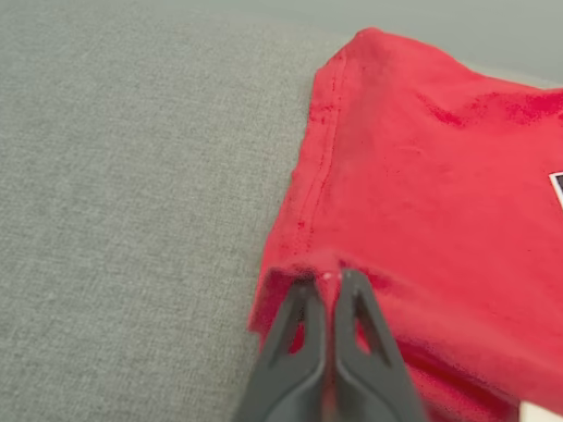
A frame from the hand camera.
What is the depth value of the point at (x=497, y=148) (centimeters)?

approximately 29.2cm

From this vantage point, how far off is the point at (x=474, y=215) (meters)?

approximately 0.244m

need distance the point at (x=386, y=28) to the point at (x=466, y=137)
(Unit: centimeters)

approximately 47.7cm

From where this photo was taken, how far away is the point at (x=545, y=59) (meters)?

approximately 0.714m

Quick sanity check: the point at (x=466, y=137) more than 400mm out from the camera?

no

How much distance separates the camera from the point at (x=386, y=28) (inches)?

approximately 28.4in

